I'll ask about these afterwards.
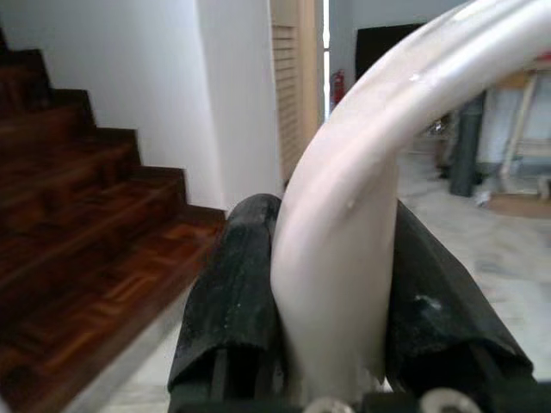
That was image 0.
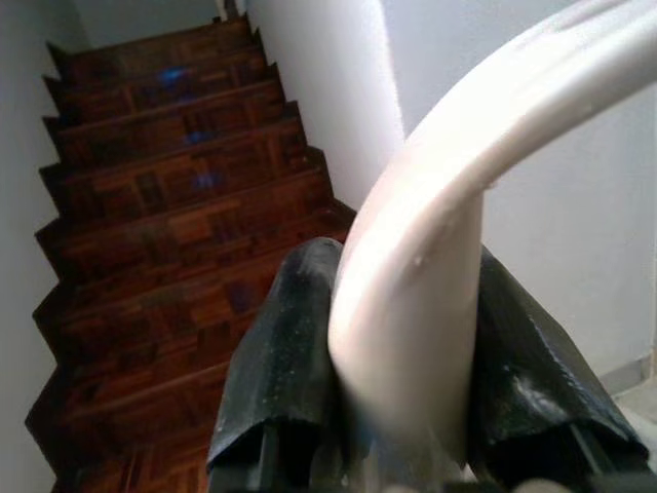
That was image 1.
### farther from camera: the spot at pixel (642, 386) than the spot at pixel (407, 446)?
Yes.

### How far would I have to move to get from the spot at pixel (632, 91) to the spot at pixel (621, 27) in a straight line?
11 mm.

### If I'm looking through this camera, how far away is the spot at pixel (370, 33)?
742 mm.

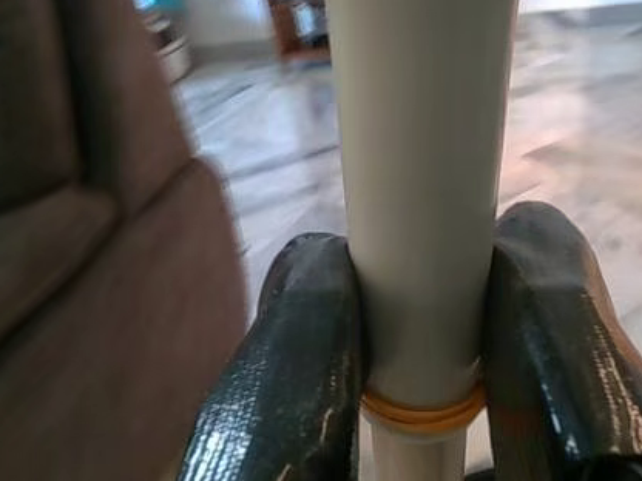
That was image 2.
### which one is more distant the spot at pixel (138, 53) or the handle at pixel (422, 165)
The spot at pixel (138, 53).

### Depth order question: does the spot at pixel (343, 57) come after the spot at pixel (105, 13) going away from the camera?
No.

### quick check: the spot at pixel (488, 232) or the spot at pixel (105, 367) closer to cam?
The spot at pixel (488, 232).

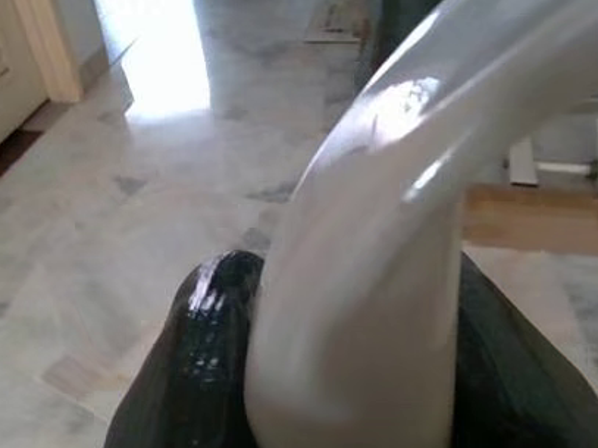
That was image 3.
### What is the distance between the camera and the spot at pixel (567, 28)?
67 mm.

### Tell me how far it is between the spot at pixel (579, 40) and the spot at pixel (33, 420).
958 mm.

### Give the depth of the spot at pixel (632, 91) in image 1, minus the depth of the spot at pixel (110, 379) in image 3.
-844 mm.

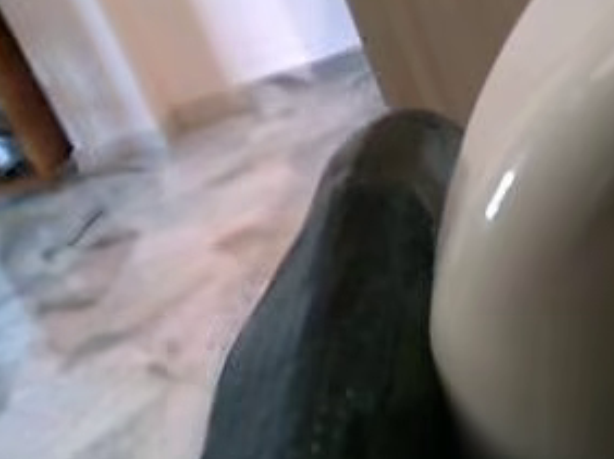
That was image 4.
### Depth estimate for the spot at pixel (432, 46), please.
982 mm.

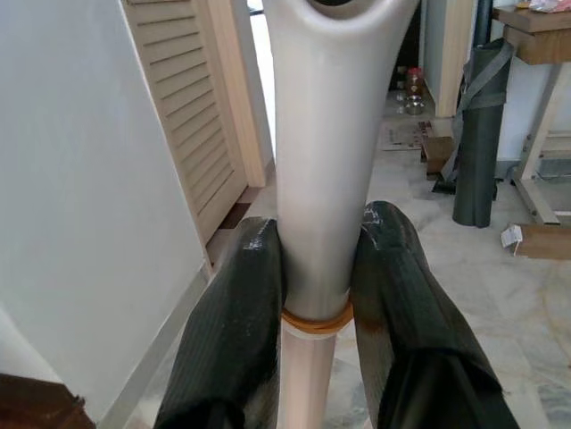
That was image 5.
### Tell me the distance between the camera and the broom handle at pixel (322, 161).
70 mm.

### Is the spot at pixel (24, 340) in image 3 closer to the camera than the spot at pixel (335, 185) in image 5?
No.

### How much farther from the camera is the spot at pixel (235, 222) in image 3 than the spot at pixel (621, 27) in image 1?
1145 mm.

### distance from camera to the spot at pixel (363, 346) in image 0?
60 mm.

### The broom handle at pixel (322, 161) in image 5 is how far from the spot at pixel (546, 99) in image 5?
1543 mm.

